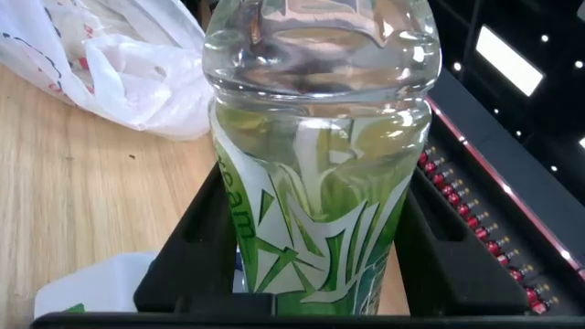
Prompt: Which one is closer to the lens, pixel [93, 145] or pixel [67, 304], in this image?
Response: pixel [67, 304]

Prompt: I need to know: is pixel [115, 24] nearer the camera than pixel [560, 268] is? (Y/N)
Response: Y

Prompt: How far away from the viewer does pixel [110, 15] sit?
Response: 41.9 centimetres

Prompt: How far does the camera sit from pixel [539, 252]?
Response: 208.7 centimetres

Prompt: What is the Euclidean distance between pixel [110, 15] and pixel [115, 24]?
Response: 1.9 centimetres

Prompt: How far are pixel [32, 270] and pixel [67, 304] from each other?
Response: 4.4 centimetres

